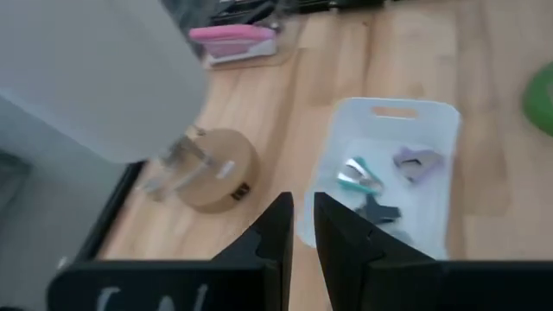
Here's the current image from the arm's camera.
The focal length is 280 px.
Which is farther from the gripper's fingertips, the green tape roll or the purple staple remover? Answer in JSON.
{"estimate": "green tape roll"}

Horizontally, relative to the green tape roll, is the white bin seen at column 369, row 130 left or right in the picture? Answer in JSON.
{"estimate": "left"}

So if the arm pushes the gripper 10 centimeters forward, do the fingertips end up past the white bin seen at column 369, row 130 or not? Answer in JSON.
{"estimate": false}

